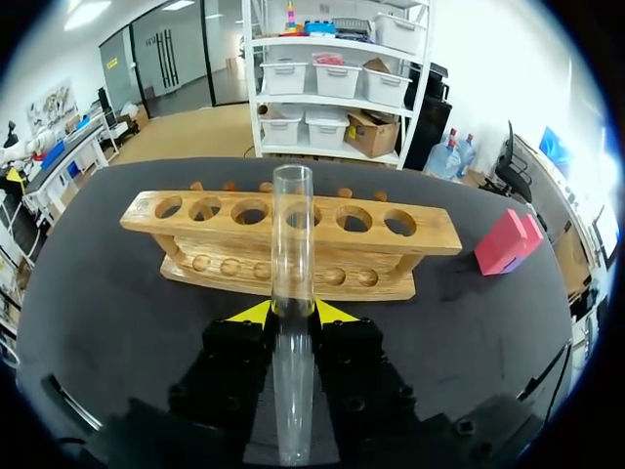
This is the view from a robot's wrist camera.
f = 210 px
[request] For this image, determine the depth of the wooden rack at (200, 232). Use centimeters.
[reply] 11.1 centimeters.
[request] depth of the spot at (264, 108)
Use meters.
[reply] 1.213 meters.
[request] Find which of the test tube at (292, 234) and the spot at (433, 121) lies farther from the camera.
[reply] The spot at (433, 121).
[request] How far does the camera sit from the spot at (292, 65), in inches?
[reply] 38.7 inches.
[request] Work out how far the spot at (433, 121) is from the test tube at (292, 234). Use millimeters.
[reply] 1767 millimeters.
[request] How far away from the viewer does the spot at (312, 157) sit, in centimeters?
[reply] 157.0 centimeters.
